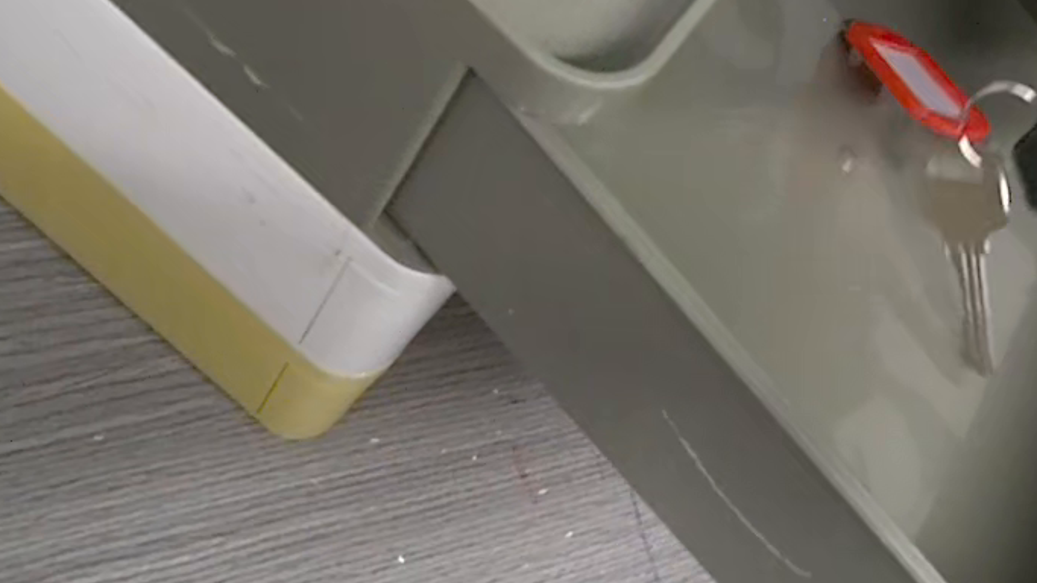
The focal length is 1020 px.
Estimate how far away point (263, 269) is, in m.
0.212
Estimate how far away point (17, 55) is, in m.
0.207
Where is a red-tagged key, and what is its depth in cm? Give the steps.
Pixel: (920, 85)
Endpoints: (855, 21), (976, 143)
Size in pixels = √((976 − 855)² + (143 − 21)²) = 172 px
Actual size ≈ 4.0 cm
Distance = focal length × actual size / size in pixels = 1020 × 4.0 / 172 = 23.7 cm
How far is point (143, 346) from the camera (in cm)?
28.5
